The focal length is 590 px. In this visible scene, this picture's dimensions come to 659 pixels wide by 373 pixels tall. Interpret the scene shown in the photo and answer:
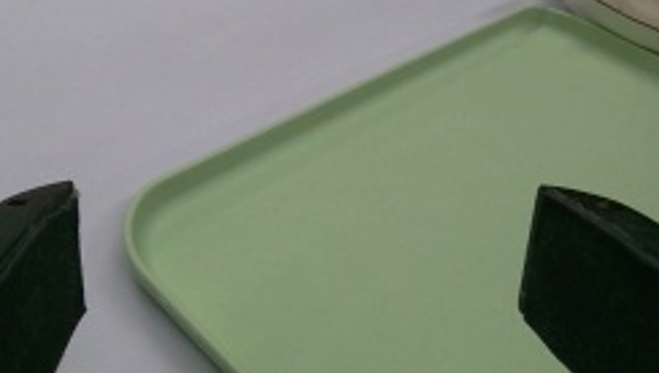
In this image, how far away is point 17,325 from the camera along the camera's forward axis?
0.07 m

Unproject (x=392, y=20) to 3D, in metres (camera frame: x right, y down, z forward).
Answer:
(0.041, -0.111, 0.407)

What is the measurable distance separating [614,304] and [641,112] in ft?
1.10

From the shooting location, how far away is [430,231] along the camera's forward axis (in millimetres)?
259

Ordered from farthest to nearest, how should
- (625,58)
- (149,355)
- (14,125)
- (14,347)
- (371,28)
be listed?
1. (625,58)
2. (371,28)
3. (14,125)
4. (149,355)
5. (14,347)

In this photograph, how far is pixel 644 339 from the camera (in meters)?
0.08

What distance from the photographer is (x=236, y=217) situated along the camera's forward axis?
0.23m

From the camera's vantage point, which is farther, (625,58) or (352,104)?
(625,58)

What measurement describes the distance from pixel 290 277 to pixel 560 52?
0.29 meters

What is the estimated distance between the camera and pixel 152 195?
0.22 m

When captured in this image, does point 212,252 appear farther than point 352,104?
No

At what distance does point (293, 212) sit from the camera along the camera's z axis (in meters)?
0.24

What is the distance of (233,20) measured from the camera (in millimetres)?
359

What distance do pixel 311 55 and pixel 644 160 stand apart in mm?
190

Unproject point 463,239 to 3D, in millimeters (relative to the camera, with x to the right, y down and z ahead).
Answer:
(56, 23, 260)

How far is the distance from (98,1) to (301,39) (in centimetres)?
12.5

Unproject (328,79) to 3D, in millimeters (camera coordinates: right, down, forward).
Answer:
(-2, -59, 333)

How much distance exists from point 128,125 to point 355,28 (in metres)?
0.18

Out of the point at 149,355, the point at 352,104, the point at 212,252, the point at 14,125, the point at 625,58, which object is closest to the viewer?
the point at 149,355

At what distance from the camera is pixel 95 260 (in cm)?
20.4

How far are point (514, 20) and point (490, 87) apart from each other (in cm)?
9.1

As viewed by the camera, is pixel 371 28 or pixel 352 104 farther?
pixel 371 28

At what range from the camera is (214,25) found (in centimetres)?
35.1
